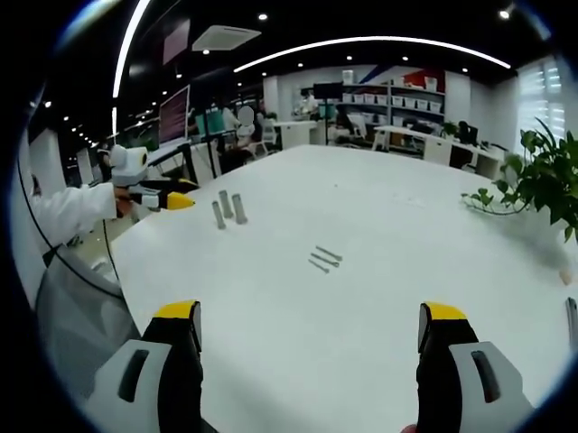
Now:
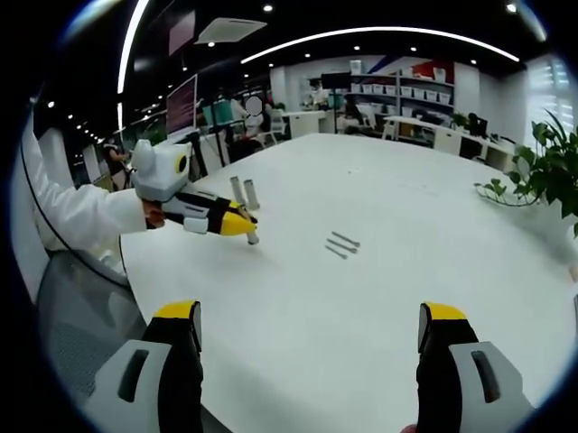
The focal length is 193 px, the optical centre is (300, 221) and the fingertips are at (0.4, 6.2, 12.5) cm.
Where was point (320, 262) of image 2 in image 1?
[304, 276]
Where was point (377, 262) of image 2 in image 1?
[359, 276]
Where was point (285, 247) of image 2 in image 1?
[270, 261]
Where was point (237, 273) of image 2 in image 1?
[224, 284]
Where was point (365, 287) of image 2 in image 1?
[347, 300]
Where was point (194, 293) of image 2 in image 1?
[190, 297]
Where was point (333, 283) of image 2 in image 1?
[316, 296]
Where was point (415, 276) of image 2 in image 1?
[399, 288]
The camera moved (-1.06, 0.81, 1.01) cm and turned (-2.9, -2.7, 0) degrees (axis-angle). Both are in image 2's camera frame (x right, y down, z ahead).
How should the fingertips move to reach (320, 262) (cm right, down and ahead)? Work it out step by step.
In image 1: (304, 276)
Lens distortion: small
Without the rotation = (304, 276) rotated by (2.9, 2.7, 0) degrees = (313, 266)
Parallax in x = 313 - 320 = -7 px, too small to triangulate
Depth by eye ≈ 26.8 cm
Right of the camera ≈ 2.9 cm
Down from the camera ≈ 5.8 cm
Offset = (right, down, depth) - fingertips = (2.9, 5.8, 26.8) - (0.4, 6.2, 12.5) = (2.5, -0.4, 14.3) cm
Between the fingers? no
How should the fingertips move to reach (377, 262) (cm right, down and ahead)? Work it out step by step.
In image 1: (359, 276)
Lens distortion: small
Without the rotation = (359, 276) rotated by (2.9, 2.7, 0) degrees = (368, 266)
Parallax in x = 368 - 377 = -9 px, too small to triangulate
Depth by eye ≈ 25.4 cm
Right of the camera ≈ 10.8 cm
Down from the camera ≈ 5.9 cm
Offset = (right, down, depth) - fingertips = (10.8, 5.9, 25.4) - (0.4, 6.2, 12.5) = (10.4, -0.3, 12.9) cm
Between the fingers? no
